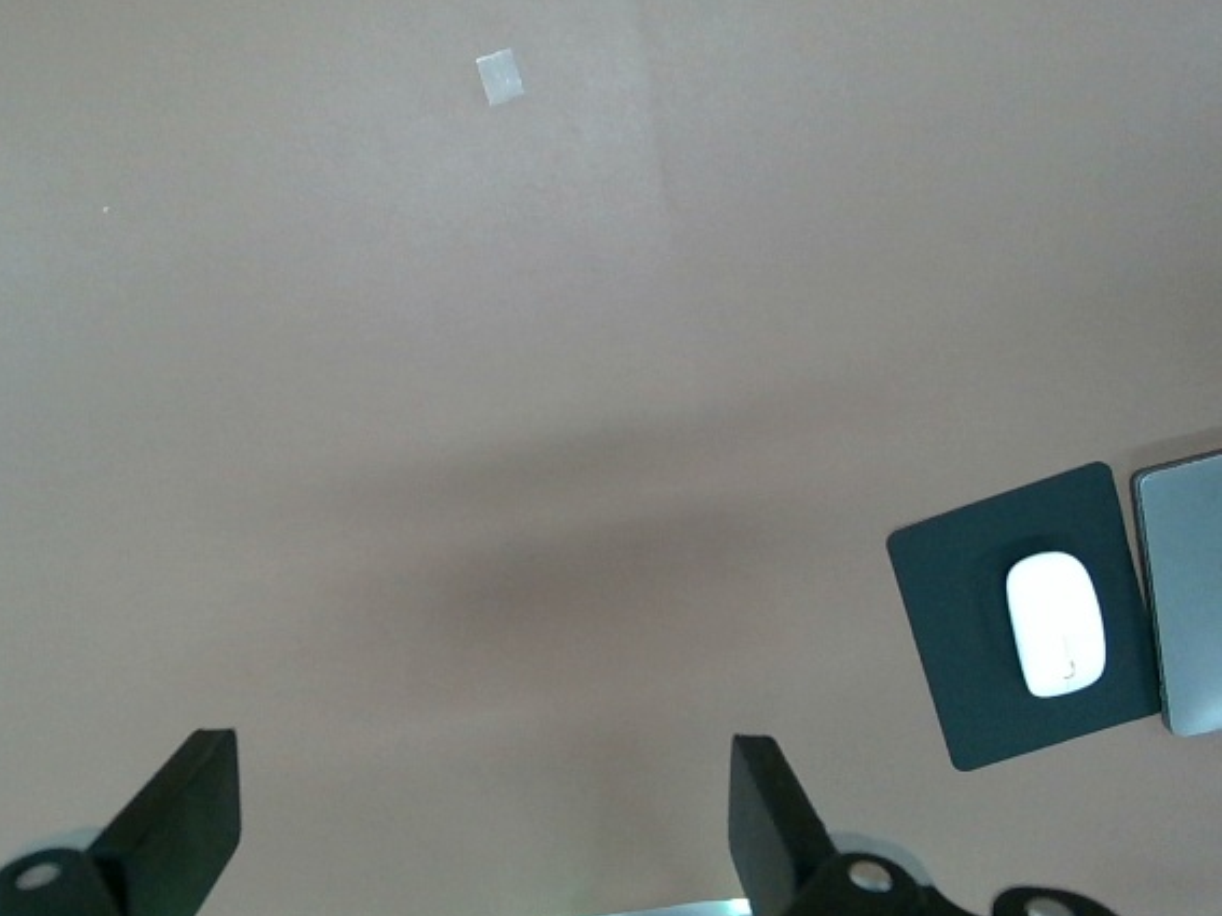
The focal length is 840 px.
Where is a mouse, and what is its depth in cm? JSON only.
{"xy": [1052, 598], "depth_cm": 58.1}
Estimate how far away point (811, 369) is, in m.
0.569
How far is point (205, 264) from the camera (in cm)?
56.7
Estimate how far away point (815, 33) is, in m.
0.522
